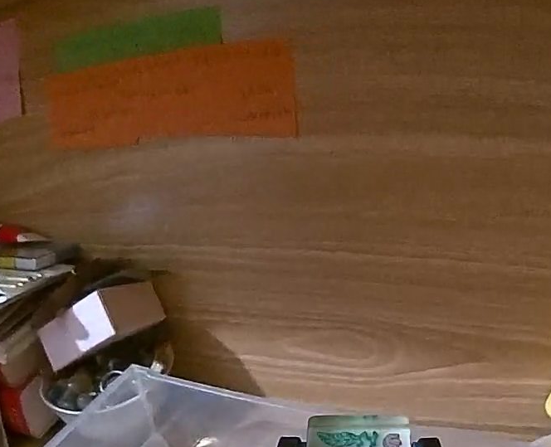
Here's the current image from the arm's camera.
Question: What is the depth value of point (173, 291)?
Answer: Approximately 39.7 centimetres.

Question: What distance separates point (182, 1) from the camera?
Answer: Approximately 32.5 centimetres.

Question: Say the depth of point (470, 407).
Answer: Approximately 33.8 centimetres.

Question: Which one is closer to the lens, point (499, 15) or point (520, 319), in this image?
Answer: Point (499, 15).

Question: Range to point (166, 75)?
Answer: Approximately 34.5 centimetres.

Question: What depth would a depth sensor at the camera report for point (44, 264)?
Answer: Approximately 38.1 centimetres.

